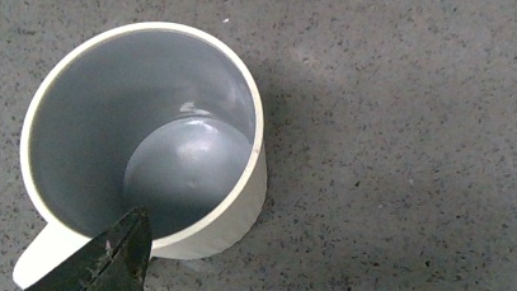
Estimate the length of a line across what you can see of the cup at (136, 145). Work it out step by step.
True size: about 8.1 cm
Edges: (22, 165), (263, 124)
Size in pixels = sqrt((263 - 22)^2 + (165 - 124)^2) = 244 px
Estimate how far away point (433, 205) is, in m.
0.260
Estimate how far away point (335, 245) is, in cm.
25.1
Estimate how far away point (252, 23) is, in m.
0.297
